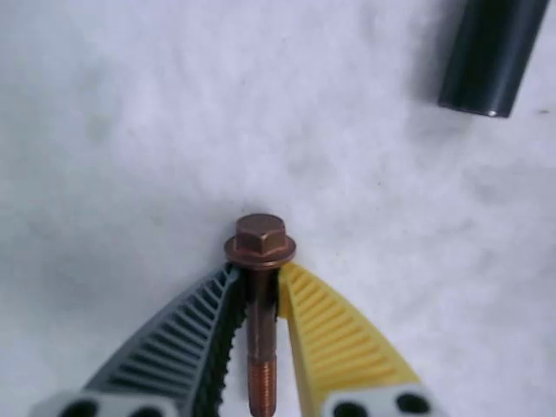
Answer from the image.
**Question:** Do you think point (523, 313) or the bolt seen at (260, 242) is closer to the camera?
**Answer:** The bolt seen at (260, 242) is nearer the lens.

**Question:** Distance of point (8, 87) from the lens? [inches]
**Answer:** Depth: 4.4 inches.

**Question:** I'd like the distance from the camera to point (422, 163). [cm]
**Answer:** It's about 11.7 centimeters away.

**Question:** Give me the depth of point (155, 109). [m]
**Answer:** Estimated at 0.114 meters.

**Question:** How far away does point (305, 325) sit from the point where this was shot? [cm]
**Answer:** Point (305, 325) sits about 9.5 centimeters away.

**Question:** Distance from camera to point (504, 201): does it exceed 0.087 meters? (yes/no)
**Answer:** yes

